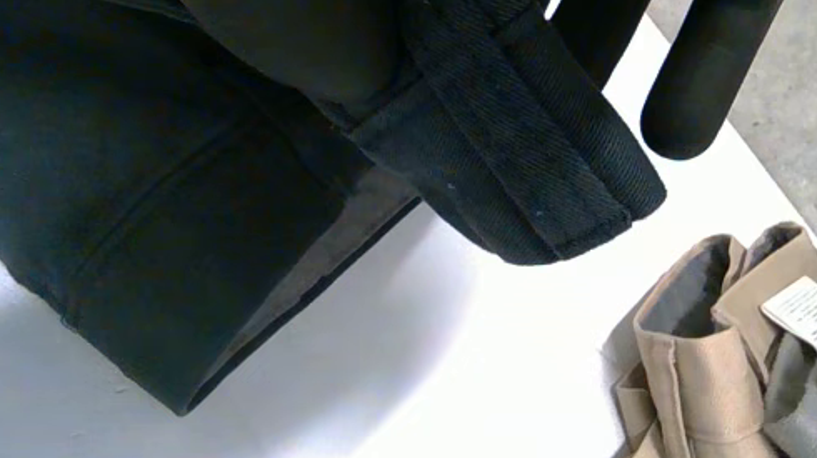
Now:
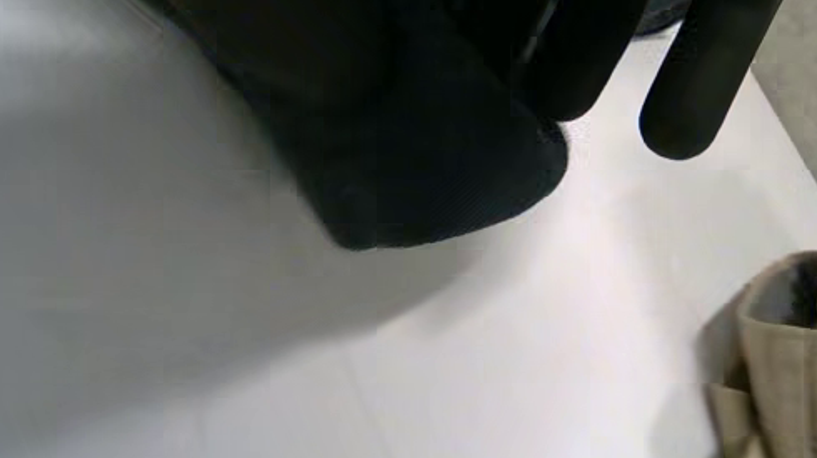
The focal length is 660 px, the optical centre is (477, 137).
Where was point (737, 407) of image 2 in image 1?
[637, 403]
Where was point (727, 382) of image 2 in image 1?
[628, 381]
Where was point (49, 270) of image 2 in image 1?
[0, 448]
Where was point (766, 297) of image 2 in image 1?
[674, 288]
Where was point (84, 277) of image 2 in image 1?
[30, 445]
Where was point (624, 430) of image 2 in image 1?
[529, 446]
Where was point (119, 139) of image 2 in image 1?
[45, 320]
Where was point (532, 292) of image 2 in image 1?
[435, 346]
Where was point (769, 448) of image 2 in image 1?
[661, 436]
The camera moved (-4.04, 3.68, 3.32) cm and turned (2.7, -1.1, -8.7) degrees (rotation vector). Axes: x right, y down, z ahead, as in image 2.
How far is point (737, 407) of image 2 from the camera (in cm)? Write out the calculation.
Match in image 1: (637, 403)
Lens distortion: small
Without the rotation = (637, 403) rotated by (-2.7, 1.1, 8.7) degrees = (608, 464)
Shift in x = 608 - 737 = -129 px
Pixels from centre = 608 - 477 = 131 px
Depth = (focal length × move right - pixels from centre × move ahead) / shift = (660 × (-4.04) - 131 × 3.32) / (-129) = (-2666.4 - 434.92) / (-129) = -3101.32 / (-129) = 24.0 cm
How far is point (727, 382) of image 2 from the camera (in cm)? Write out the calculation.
Match in image 1: (628, 381)
Lens distortion: small
Without the rotation = (628, 381) rotated by (-2.7, 1.1, 8.7) degrees = (602, 440)
Shift in x = 602 - 727 = -125 px
Pixels from centre = 602 - 477 = 125 px
Depth = (focal length × move right - pixels from centre × move ahead) / shift = (660 × (-4.04) - 125 × 3.32) / (-125) = (-2666.4 - 415) / (-125) = -3081.4 / (-125) = 24.7 cm
